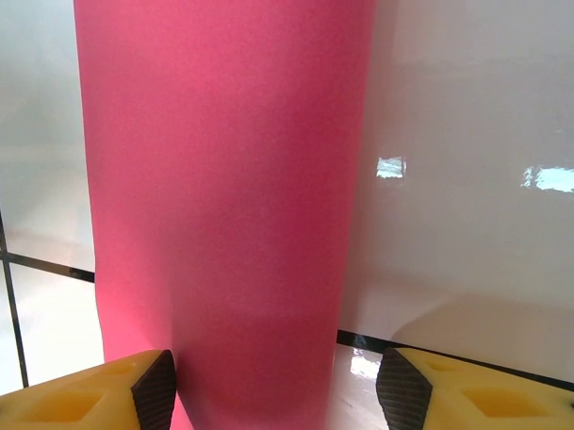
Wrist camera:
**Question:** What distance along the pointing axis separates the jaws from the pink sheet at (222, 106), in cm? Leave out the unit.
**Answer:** 0.7

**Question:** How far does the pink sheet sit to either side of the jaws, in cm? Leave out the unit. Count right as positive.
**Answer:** -1.2

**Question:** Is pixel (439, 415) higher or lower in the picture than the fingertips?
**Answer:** lower

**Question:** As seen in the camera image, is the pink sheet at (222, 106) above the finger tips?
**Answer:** yes

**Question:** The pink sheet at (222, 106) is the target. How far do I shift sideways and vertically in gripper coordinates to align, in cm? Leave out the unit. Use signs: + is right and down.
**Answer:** (-1.2, -6.2)

